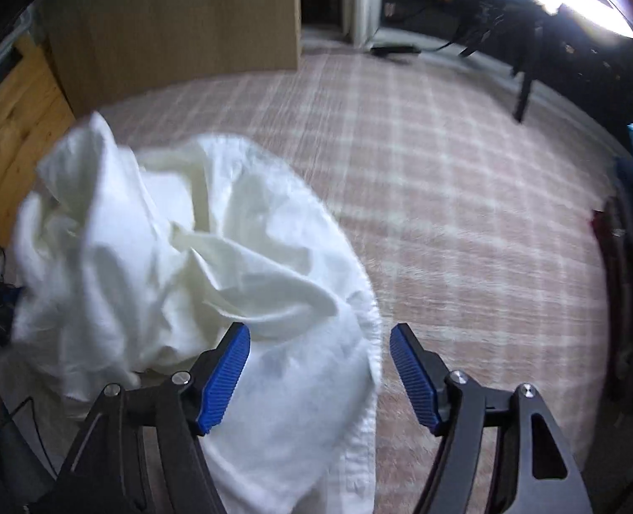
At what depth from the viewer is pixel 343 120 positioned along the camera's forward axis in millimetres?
237

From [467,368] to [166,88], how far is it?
522 millimetres

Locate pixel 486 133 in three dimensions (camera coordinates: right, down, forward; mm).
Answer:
(202, -148, 231)

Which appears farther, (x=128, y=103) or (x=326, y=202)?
(x=128, y=103)

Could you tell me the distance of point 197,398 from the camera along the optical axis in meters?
0.064

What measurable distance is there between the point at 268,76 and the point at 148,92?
0.234 metres

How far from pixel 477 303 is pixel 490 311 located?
14 mm

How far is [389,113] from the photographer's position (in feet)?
0.788

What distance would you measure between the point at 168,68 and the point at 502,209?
0.512 m

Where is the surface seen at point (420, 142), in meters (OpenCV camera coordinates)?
(0.102, -0.113, 0.223)

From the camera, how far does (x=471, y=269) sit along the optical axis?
175 mm

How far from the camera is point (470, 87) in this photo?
271 mm

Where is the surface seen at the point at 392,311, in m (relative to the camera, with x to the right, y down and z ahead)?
(0.051, 0.037, 0.167)

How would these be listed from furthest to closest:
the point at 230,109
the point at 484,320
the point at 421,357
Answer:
the point at 230,109
the point at 484,320
the point at 421,357

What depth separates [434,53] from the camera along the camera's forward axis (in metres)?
0.312

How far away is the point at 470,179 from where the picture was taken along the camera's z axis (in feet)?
0.674

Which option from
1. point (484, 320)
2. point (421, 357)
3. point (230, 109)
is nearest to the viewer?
point (421, 357)

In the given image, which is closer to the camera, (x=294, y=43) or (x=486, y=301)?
(x=486, y=301)

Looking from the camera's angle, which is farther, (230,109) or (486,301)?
(230,109)

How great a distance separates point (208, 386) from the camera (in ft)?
0.223

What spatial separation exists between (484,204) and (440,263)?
8.1 cm

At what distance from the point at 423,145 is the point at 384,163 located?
2.07 inches

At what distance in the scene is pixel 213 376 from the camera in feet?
0.240
